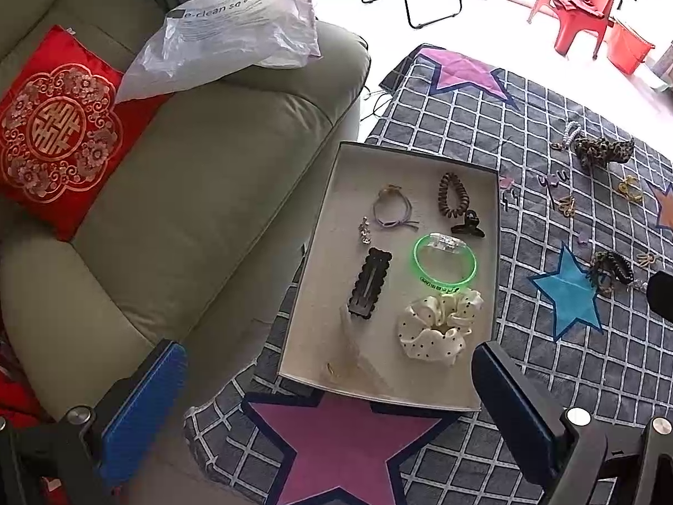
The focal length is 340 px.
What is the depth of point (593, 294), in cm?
35.2
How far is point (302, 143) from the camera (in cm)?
61.7
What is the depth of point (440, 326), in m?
0.341
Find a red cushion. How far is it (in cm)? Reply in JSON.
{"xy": [51, 144], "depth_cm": 51.9}
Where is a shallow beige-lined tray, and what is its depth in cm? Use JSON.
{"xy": [319, 356], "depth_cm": 34.2}
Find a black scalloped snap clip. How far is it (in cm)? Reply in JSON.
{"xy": [372, 276], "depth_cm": 37.8}
